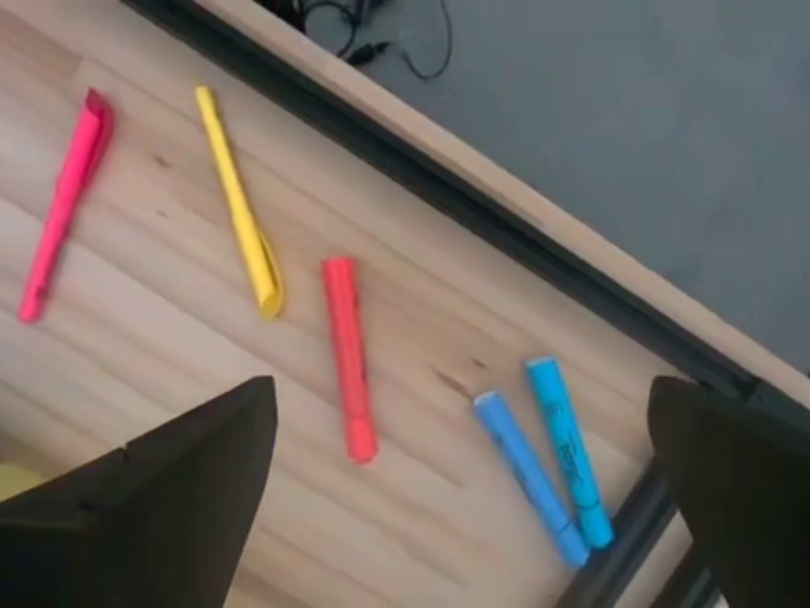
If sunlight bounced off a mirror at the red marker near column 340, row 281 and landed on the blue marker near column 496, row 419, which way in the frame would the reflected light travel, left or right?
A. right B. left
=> A.
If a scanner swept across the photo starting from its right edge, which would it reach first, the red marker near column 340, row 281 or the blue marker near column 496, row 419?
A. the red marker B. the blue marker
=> B.
